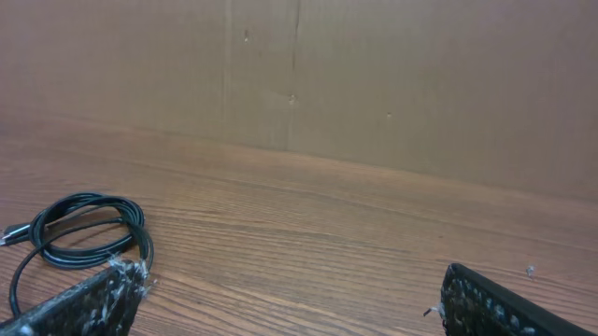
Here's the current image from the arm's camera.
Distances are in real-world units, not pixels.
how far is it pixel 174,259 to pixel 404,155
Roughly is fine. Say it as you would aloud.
Forty-five centimetres

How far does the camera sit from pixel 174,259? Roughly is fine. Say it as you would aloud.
Thirty-five centimetres

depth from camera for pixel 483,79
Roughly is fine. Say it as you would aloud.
Fifty-two centimetres

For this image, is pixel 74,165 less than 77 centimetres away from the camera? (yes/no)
Yes

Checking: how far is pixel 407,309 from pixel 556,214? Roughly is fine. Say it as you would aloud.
Thirty-eight centimetres

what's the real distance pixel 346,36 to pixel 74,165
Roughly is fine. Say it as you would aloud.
Fifty-three centimetres

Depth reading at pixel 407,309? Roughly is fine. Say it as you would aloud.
Thirty-one centimetres

